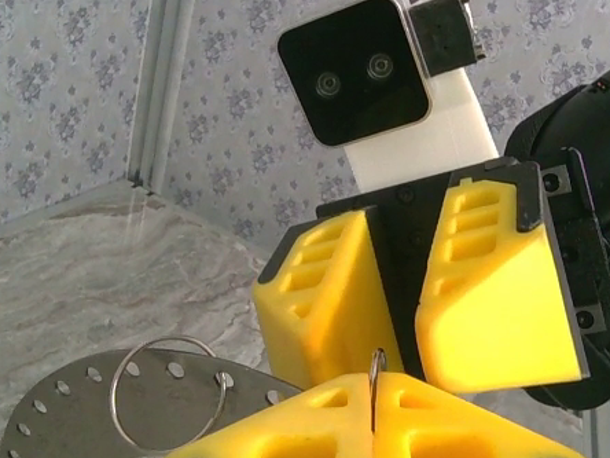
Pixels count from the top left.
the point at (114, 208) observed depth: 77 cm
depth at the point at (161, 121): 85 cm
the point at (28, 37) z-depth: 62 cm
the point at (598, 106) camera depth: 22 cm
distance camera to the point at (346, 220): 16 cm
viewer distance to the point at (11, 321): 56 cm
